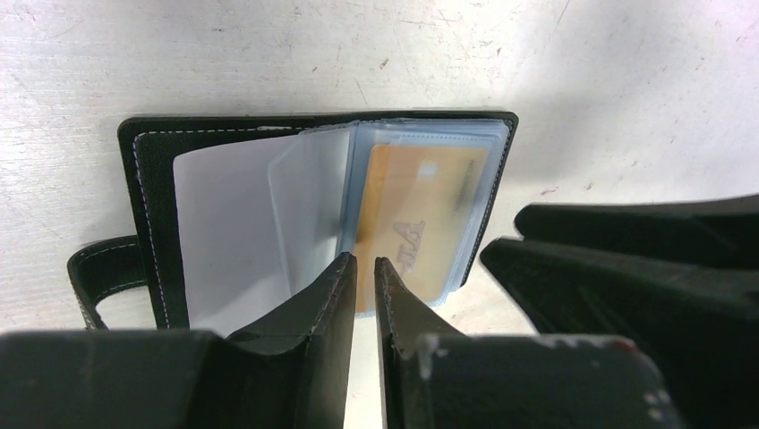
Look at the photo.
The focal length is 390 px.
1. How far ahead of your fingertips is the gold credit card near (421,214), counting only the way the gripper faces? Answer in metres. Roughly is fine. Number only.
0.03
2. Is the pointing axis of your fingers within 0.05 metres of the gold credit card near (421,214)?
yep
